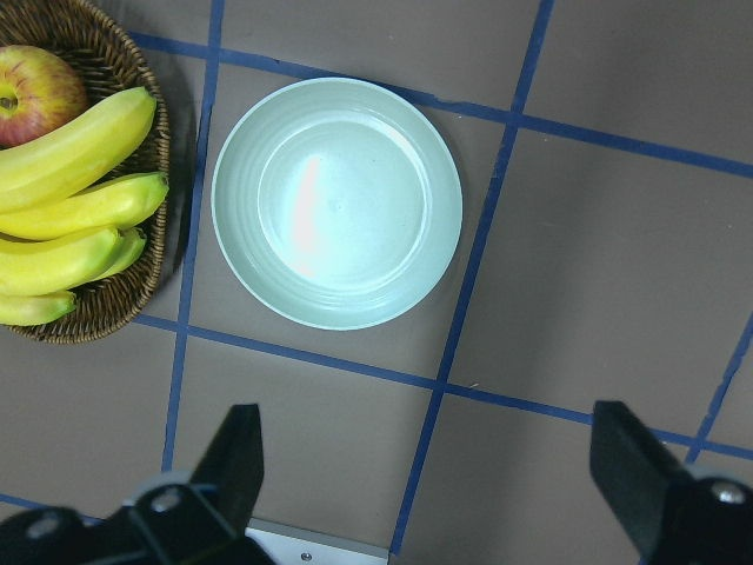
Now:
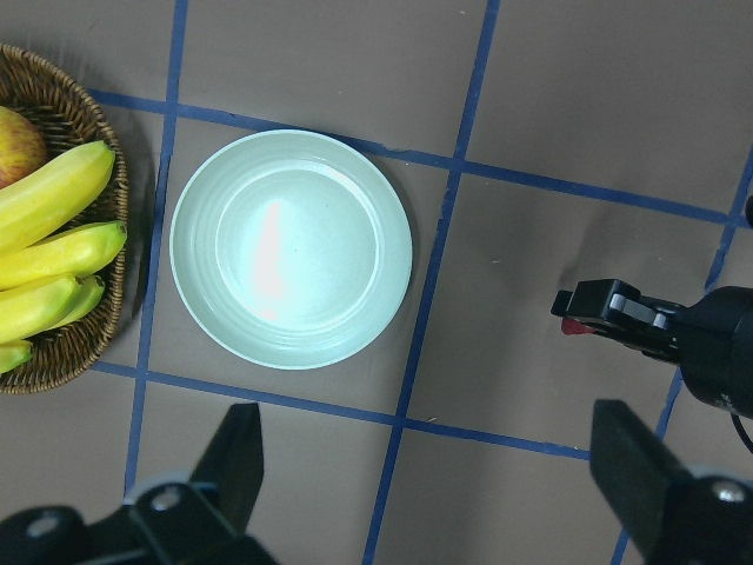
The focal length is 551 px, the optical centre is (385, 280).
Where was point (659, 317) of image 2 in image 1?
moved
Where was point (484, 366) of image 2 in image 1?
[531, 334]
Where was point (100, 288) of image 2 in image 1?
[142, 241]
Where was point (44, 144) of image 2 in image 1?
[84, 89]
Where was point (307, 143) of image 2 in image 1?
[355, 92]
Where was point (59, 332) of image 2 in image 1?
[101, 284]
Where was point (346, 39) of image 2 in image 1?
out of view
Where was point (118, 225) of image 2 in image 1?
[159, 176]
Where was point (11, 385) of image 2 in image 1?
[55, 335]
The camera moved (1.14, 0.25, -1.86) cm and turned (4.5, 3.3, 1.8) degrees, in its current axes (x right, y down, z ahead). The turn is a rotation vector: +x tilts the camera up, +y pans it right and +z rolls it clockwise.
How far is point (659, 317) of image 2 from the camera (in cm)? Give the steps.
Same point in image 1: it moved, so can't triangulate
Estimated depth ≈ 33.3 cm
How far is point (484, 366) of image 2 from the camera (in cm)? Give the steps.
Same point in image 1: (531, 334)
Lens distortion: small
Without the rotation = (531, 334) rotated by (-4.5, -3.3, -1.8) degrees = (501, 373)
Shift in x = 501 − 484 = 17 px
Pixels from centre = 501 − 385 = 116 px
Depth = (focal length × move right − pixels from centre × move ahead) ÷ shift = (551 × 1.14 − 116 × (-1.86)) ÷ 17 = (628.14 − (-215.76)) ÷ 17 = 843.9 ÷ 17 = 49.6 cm
